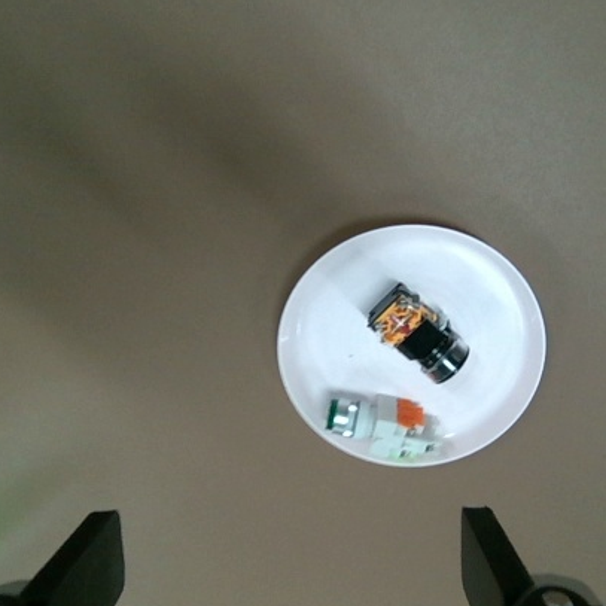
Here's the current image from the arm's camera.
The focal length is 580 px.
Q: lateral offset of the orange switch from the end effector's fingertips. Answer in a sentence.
The TCP must translate sideways to align with the orange switch, by 7.0 cm right.
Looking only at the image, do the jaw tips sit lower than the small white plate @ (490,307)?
Yes.
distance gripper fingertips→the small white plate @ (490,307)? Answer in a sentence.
The small white plate is located 27.0 cm from the end effector's fingertips.
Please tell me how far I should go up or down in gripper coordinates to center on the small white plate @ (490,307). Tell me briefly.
It's 3.3 cm up.
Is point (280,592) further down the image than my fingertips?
Yes.
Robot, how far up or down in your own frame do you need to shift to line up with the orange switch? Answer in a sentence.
Aligning the fingers with the orange switch, as seen in the wrist camera, takes a vertical move of 2.0 cm up.
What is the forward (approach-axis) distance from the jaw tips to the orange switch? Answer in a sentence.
Moving straight along its axis, the tool tip reaches the level of the orange switch after 21.9 cm.
